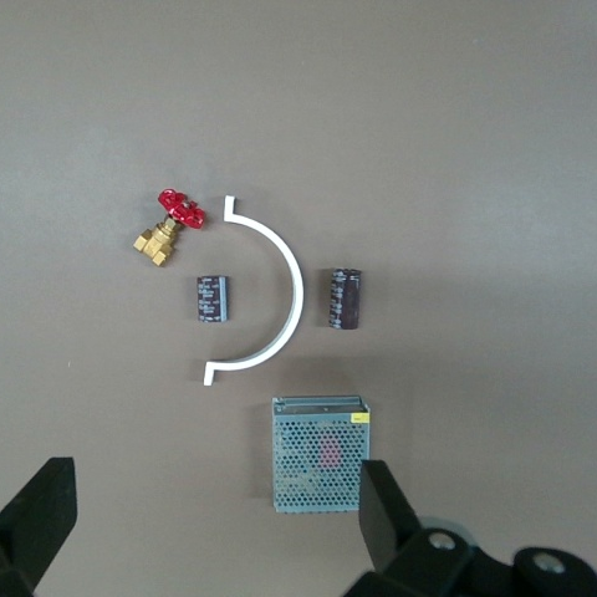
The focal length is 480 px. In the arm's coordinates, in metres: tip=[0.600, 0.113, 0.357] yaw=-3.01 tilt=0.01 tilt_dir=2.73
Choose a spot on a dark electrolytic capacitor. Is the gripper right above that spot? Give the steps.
Dark electrolytic capacitor: at (345, 301)
Spot straight below the gripper: (236, 330)
Offset right in the image: about 0.112 m
Offset up in the image: about 0.032 m
Image right, in the arm's axes = (cos(yaw), sin(yaw)) = (cos(-3.01), sin(-3.01)) = (-0.991, -0.131)
Image up, in the arm's axes = (-sin(yaw), cos(yaw)) = (0.131, -0.991)
Move = offset right * image right + offset up * image up = 0.112 * (-0.991, -0.131) + 0.032 * (0.131, -0.991) = (-0.107, -0.046) m
Goal = tip + move = (0.600, 0.113) + (-0.107, -0.046) = (0.493, 0.067) m
Distance to move = sqrt((-0.107)^2 + (-0.046)^2) = 0.116 m
Lined up (within 0.02 m)? 0.116 >= 0.02, so no
